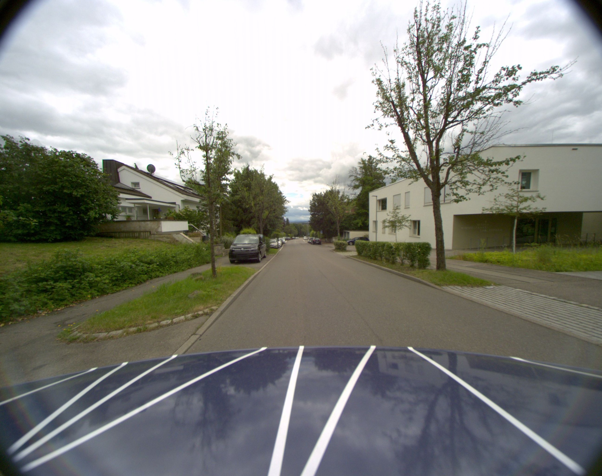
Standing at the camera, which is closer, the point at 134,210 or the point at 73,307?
the point at 73,307

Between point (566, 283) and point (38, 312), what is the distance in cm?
1450

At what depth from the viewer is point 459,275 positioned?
8.64 m

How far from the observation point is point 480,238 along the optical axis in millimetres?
18434

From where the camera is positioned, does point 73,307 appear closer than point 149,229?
Yes

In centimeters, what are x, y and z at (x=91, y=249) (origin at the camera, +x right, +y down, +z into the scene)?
(-1031, 47, 1035)

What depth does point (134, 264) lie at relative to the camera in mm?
7746

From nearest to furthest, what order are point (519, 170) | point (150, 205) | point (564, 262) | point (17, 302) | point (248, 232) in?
point (17, 302)
point (564, 262)
point (519, 170)
point (150, 205)
point (248, 232)

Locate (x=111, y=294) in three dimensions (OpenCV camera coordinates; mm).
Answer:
(-5971, 1686, 6610)

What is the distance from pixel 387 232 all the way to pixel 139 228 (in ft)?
94.7

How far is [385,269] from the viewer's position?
10304 millimetres

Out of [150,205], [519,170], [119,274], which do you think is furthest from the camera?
[150,205]

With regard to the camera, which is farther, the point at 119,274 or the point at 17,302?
the point at 119,274

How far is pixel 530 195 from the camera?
14856 millimetres

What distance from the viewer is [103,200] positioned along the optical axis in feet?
39.6

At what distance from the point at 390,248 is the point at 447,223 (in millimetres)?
12387

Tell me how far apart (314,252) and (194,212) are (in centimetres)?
1292

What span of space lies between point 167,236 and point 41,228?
5.46 meters

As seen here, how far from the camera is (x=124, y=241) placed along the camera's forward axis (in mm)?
13375

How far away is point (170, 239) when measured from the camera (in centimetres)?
1457

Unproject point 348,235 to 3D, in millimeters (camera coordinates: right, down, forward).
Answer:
(9657, -1065, 44545)

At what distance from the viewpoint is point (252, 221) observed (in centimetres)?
3401

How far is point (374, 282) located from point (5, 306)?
9309 millimetres
